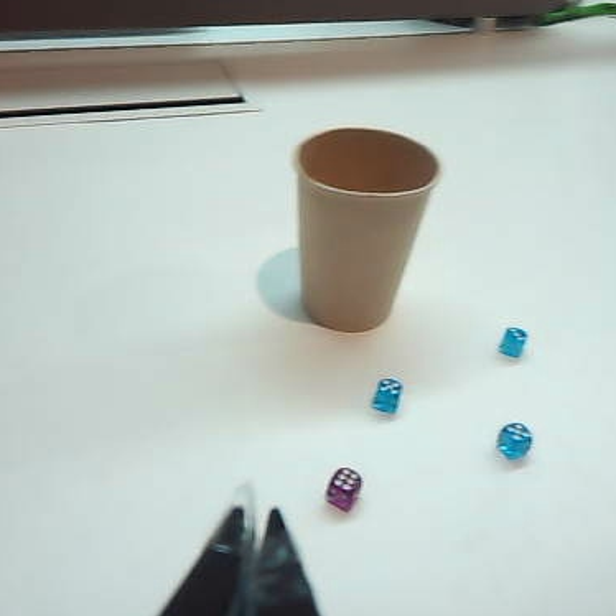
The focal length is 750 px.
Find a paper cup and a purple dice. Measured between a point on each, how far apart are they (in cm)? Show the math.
Paper cup: at (361, 229), depth ≈ 36.2 cm
Purple dice: at (345, 490), depth ≈ 30.9 cm
Difference in the image plane ≈ 10.9 cm
Depth difference = 36.2 − 30.9 = 5.3 cm
Total distance = √(difference in the image plane² + depth difference²) = √(10.9² + 5.3²) = 12.1 cm
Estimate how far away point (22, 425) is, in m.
0.336
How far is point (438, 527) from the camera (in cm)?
31.3
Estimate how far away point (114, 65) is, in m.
0.676
